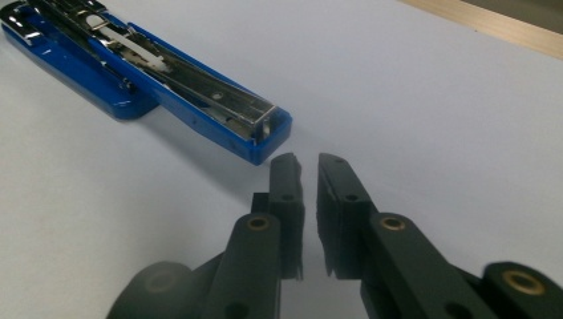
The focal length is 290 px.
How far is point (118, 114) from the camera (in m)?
0.15
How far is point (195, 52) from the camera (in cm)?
19.5
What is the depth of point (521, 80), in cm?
19.8
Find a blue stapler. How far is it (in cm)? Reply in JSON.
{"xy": [118, 64], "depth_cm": 14.1}
